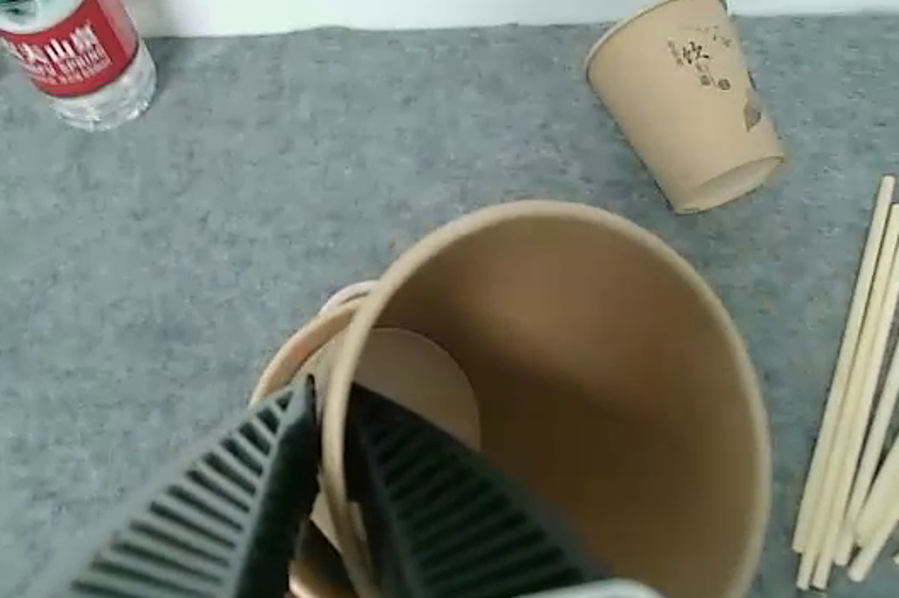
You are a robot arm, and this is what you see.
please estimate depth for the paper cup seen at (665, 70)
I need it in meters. 0.361 m
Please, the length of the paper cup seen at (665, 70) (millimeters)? 99 mm
